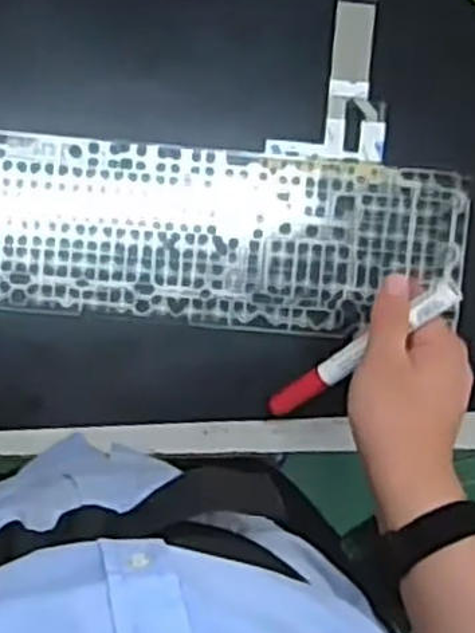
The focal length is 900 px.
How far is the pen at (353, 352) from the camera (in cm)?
58.7
